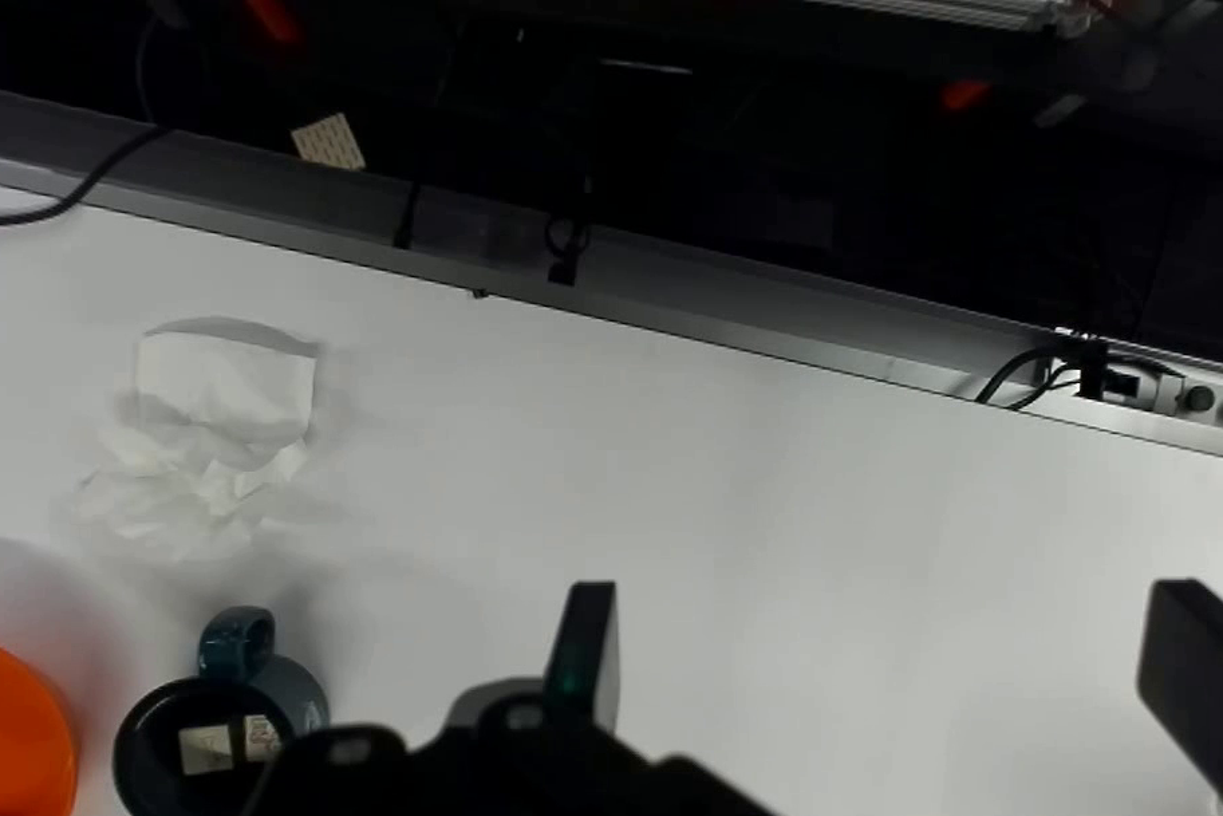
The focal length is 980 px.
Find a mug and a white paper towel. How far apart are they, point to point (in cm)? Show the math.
Mug: pixel (206, 728), depth ≈ 57.2 cm
White paper towel: pixel (206, 440), depth ≈ 64.7 cm
Offset in the image plane ≈ 17.5 cm
Depth offset = 64.7 - 57.2 = 7.5 cm
Total distance = sqrt(offset in the image plane^2 + depth offset^2) = sqrt(17.5^2 + 7.5^2) = 19.0 cm
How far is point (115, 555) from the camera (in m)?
0.658
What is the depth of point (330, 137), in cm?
142.8
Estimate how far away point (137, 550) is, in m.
0.660
